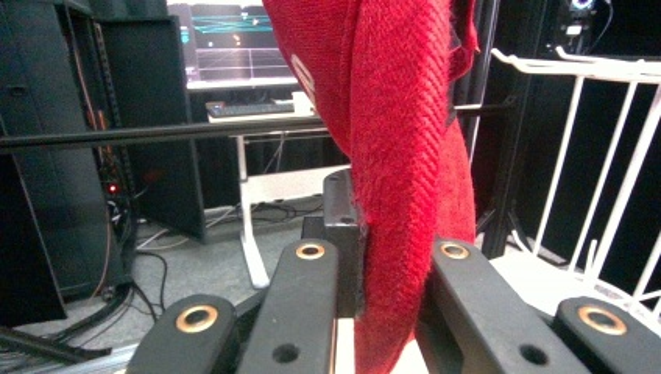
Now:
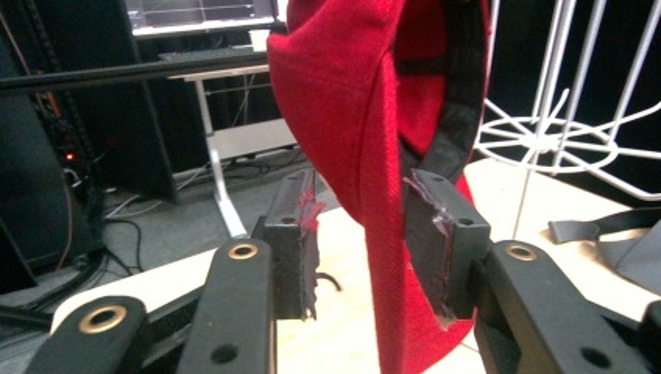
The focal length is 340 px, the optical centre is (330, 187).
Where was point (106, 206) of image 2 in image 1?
[138, 237]
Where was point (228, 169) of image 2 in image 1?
[256, 209]
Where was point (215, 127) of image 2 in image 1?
[249, 173]
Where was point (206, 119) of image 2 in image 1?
[242, 166]
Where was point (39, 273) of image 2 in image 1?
[68, 301]
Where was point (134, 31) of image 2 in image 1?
[188, 85]
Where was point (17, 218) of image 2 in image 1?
[60, 248]
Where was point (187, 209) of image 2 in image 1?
[213, 248]
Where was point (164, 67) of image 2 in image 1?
[213, 129]
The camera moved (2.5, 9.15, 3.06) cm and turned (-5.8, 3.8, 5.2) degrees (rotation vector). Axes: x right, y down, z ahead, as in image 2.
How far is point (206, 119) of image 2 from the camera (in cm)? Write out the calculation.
In image 1: (242, 166)
Lens distortion: small
Corrected for the turn = (242, 166) rotated by (5.8, -3.8, -5.2) degrees = (213, 140)
Disparity in y = 140 − 119 = 21 px
Pixels from centre = 140 − 187 = -47 px
Depth = (focal length × move down − pixels from centre × move ahead) ÷ disparity = (340 × 9.15 − (-47) × 3.06) ÷ 21 = (3111 − (-143.82)) ÷ 21 = 3254.82 ÷ 21 = 155.0 cm
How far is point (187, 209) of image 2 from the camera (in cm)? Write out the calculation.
In image 1: (213, 248)
Lens distortion: small
Corrected for the turn = (213, 248) rotated by (5.8, -3.8, -5.2) degrees = (194, 226)
Disparity in y = 226 − 209 = 17 px
Pixels from centre = 226 − 187 = 39 px
Depth = (focal length × move down − pixels from centre × move ahead) ÷ disparity = (340 × 9.15 − 39 × 3.06) ÷ 17 = (3111 − 119.34) ÷ 17 = 2991.66 ÷ 17 = 176.0 cm
